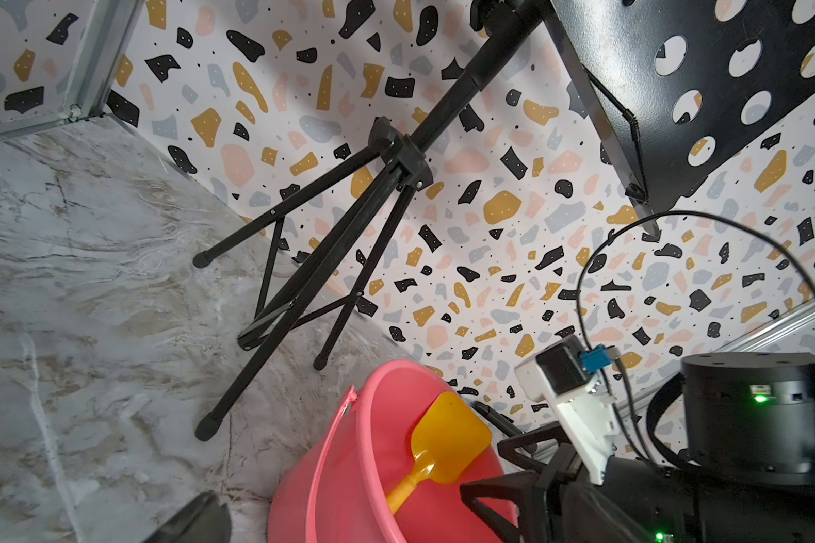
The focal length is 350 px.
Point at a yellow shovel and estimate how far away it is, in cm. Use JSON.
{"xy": [449, 438], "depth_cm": 38.8}
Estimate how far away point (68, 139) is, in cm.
42.7
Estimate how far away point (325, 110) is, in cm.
53.7
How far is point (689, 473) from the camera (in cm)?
21.2
